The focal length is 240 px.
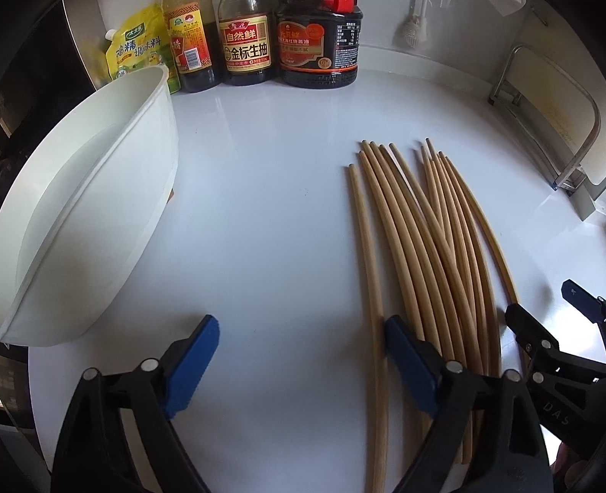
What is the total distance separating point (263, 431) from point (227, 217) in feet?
0.43

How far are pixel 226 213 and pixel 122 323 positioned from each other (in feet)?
0.35

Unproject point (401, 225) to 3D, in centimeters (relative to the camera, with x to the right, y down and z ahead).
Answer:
(6.2, -1.4, 13.7)

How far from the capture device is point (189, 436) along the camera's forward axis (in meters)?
0.09

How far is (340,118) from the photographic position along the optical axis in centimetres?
20.0

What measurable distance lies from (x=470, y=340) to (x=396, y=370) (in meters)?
0.05

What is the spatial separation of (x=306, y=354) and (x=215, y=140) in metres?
0.19

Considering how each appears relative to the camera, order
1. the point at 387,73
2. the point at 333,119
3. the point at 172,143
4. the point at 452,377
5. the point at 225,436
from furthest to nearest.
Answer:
the point at 387,73
the point at 333,119
the point at 172,143
the point at 225,436
the point at 452,377

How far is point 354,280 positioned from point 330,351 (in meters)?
0.04

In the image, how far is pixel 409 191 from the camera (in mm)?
148

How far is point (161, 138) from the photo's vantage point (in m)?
0.12

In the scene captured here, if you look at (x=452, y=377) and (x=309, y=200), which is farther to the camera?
(x=309, y=200)

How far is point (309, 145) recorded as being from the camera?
0.18 metres

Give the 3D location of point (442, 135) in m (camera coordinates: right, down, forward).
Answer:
(0.147, -0.119, 0.196)

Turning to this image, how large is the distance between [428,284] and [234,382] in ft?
0.39

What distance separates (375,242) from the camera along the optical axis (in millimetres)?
139

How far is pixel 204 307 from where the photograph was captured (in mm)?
122

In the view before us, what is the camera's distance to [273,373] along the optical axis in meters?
0.11

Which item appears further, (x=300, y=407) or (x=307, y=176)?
(x=307, y=176)

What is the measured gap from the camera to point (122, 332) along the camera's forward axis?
11.2cm

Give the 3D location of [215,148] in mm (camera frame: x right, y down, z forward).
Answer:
(-77, -87, 183)

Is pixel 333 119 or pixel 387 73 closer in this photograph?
pixel 333 119

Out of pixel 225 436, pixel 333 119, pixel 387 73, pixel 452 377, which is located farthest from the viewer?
pixel 387 73
